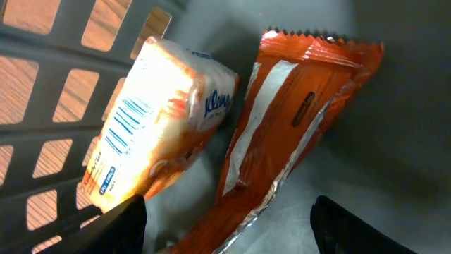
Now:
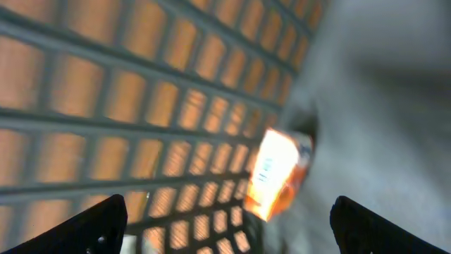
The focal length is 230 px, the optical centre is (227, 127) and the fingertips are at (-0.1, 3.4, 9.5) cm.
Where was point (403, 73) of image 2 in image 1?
out of view
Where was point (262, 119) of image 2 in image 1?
[130, 15]
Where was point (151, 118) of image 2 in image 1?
out of view
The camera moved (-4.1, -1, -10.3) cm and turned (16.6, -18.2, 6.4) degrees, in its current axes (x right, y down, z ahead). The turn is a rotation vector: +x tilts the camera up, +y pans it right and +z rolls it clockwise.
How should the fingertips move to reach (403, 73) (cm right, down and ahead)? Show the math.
Same point in image 1: out of view, so can't triangulate
Estimated depth ≈ 17.3 cm
Right of the camera ≈ 13.4 cm
Down from the camera ≈ -4.1 cm
From the fingertips = (right, down, depth) − fingertips = (13.4, -4.1, 17.3) − (-0.1, 3.4, 9.5) = (13.5, -7.5, 7.8) cm
Would closing now pinch that exact spot? no
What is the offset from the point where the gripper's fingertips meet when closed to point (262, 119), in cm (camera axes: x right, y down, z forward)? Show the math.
Same point in image 1: (130, 15)
Lens distortion: small
With the camera's turn undone = (130, 15) rotated by (-16.6, 18.2, -6.4) degrees = (206, 100)
Disparity in x = 206 − 262 = -56 px
Pixels from centre = 206 − 227 = -21 px
Depth = (focal length × move right − pixels from centre × move ahead) ÷ disparity = (230 × (-4.1) − (-21) × (-10.3)) ÷ (-56) = (-943 − 216.3) ÷ (-56) = -1159.3 ÷ (-56) = 20.7 cm
Right of the camera = (x − centre x) × depth ÷ focal length = (262 − 227) × 20.7 ÷ 230 = 3.1 cm
Down from the camera = (y − centre y) × depth ÷ focal length = (119 − 127) × 20.7 ÷ 230 = -0.7 cm
From the fingertips = (right, down, depth) − fingertips = (3.1, -0.7, 20.7) − (-0.1, 3.4, 9.5) = (3.2, -4.1, 11.2) cm
Would closing now pinch that exact spot? no
